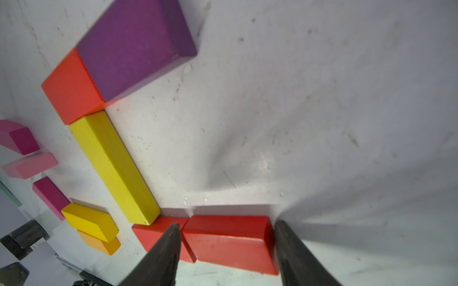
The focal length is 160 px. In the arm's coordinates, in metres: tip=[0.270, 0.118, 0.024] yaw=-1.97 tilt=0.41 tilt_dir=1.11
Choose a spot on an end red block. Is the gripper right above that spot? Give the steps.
End red block: at (230, 240)
Where the gripper would land: (229, 226)
Error right in the image ≈ 0.003 m
Error up in the image ≈ -0.006 m
Image right, in the arm's axes = (cos(yaw), sin(yaw)) = (cos(-1.97), sin(-1.97)) = (-0.389, -0.921)
Image up, in the arm's axes = (-sin(yaw), cos(yaw)) = (0.921, -0.389)
Move = error right × image right + error up × image up = 0.003 × (-0.389, -0.921) + (-0.006) × (0.921, -0.389) = (-0.007, 0.000) m
Goal = tip + move = (0.270, 0.118) + (-0.007, 0.000) = (0.263, 0.118) m
Distance to move = √((-0.007)² + 0.000²) = 0.007 m
Lined up (within 0.02 m)? 0.007 < 0.02, so yes
